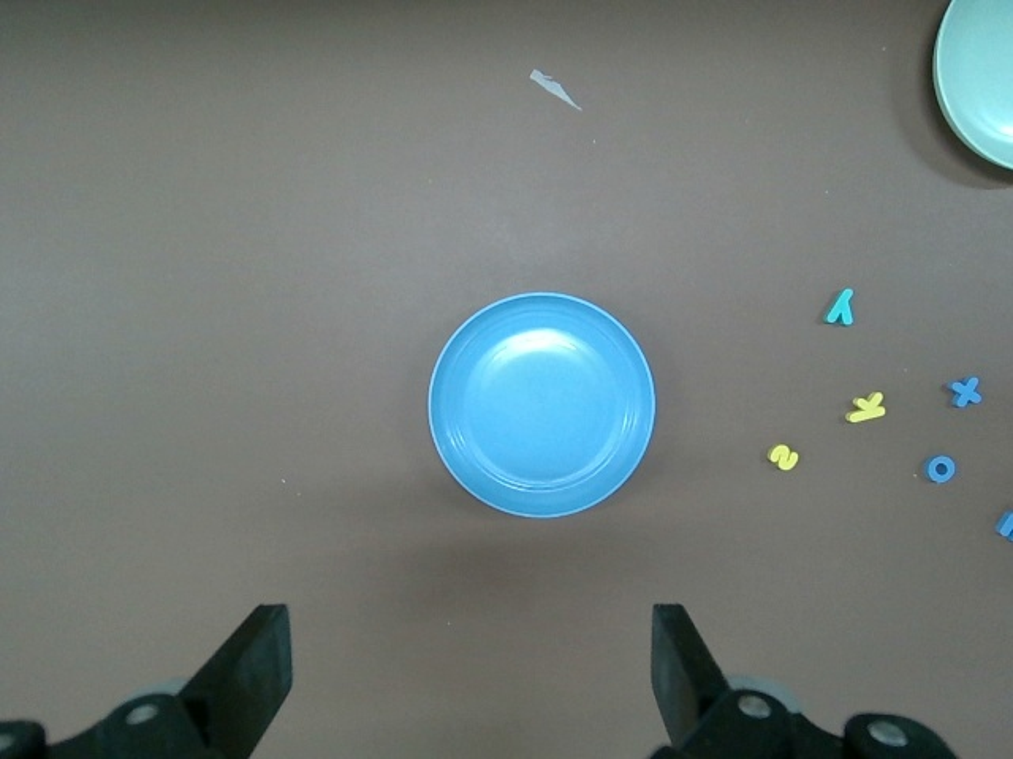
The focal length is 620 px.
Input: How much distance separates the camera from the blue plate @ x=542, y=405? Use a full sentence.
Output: The estimated depth of the blue plate @ x=542, y=405 from the camera is 21.7 inches.
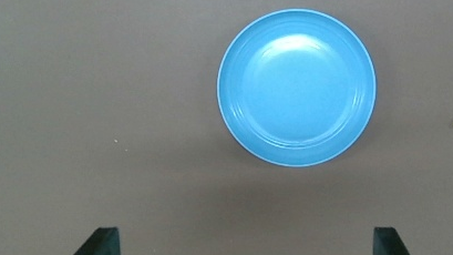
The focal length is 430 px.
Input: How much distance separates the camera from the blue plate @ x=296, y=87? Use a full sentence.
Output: The estimated depth of the blue plate @ x=296, y=87 from the camera is 21.7 inches.
